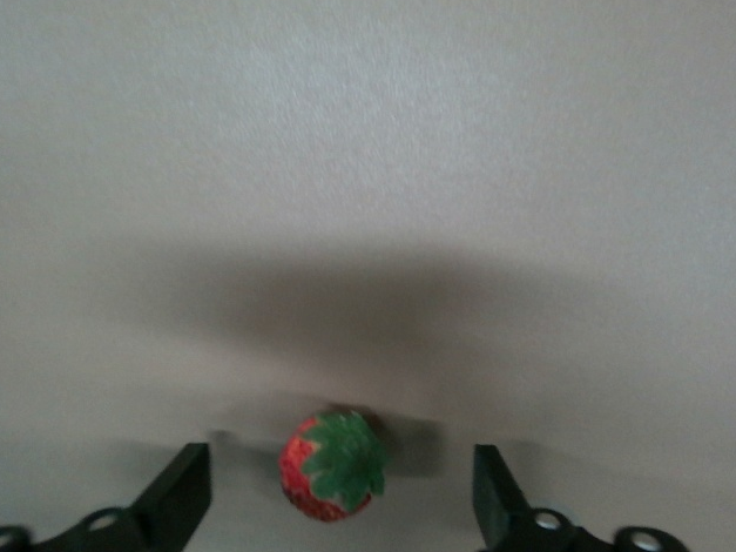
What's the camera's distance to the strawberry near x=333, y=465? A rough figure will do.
13 cm.
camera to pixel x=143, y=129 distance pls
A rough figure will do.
14 cm.
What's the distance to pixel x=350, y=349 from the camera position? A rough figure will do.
15 cm.
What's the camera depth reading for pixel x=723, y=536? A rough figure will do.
16 cm.
